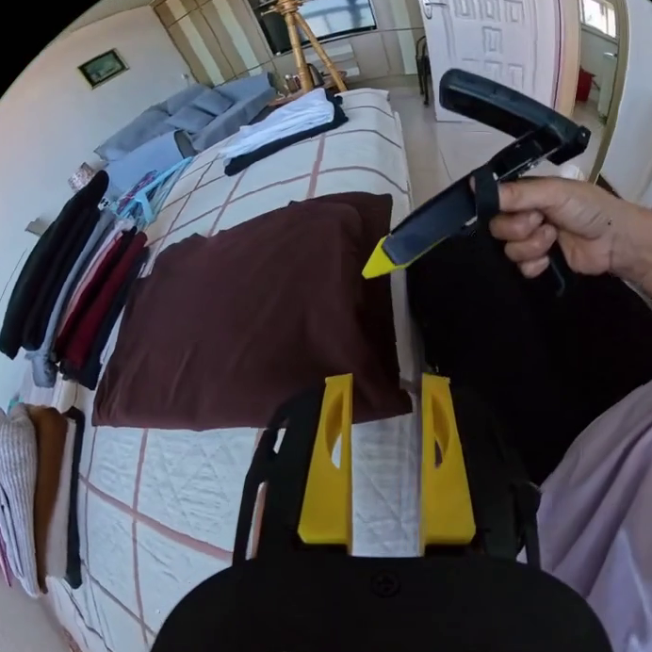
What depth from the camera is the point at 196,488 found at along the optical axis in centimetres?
22.4

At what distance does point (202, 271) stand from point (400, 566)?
0.425m

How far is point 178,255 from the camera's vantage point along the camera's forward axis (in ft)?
1.510

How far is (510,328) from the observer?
0.755ft

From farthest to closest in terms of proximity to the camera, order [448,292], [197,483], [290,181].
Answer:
[290,181], [448,292], [197,483]

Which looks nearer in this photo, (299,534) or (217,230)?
(299,534)

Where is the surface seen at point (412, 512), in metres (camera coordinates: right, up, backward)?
(0.066, -0.148, -0.168)

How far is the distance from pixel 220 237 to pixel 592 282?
1.722 feet

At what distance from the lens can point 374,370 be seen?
0.235 metres

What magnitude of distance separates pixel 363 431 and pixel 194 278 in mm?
333

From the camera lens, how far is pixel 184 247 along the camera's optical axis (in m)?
0.469

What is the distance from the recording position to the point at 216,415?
0.810ft

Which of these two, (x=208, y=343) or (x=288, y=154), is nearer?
(x=208, y=343)

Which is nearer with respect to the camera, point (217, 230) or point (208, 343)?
point (208, 343)

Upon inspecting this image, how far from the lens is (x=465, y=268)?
279mm

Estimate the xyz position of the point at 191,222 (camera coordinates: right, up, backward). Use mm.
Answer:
(-301, 236, -543)

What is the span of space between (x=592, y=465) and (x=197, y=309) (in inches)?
18.34

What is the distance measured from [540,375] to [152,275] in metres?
0.641

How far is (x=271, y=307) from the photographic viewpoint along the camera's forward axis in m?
0.293

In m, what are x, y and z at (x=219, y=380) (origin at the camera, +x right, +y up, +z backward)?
(-0.115, -0.053, -0.267)

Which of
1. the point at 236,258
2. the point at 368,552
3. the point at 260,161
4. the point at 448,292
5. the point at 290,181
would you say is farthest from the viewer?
the point at 260,161

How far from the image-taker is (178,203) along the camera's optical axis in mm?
672

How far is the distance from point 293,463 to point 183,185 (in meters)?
0.978
